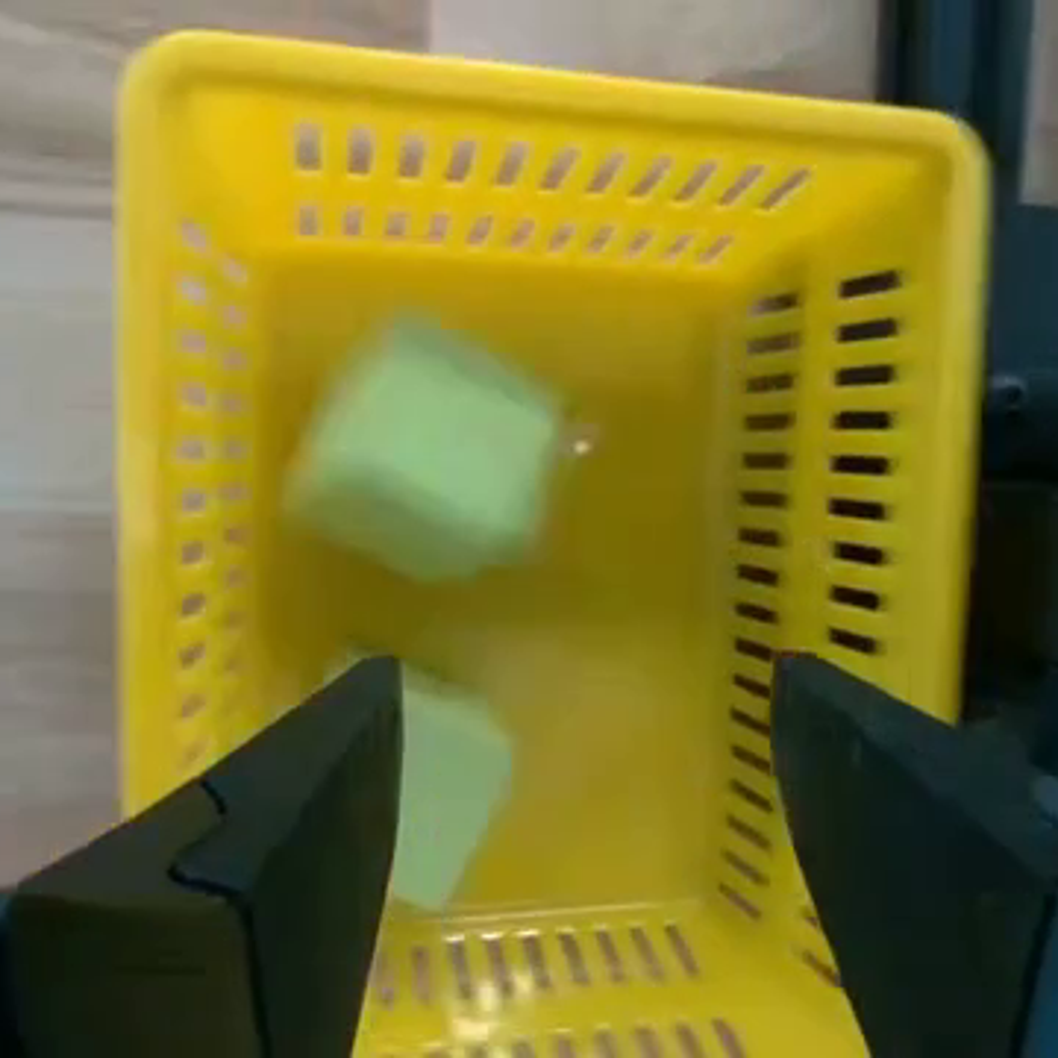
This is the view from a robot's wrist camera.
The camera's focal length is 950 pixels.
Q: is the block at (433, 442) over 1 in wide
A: Yes
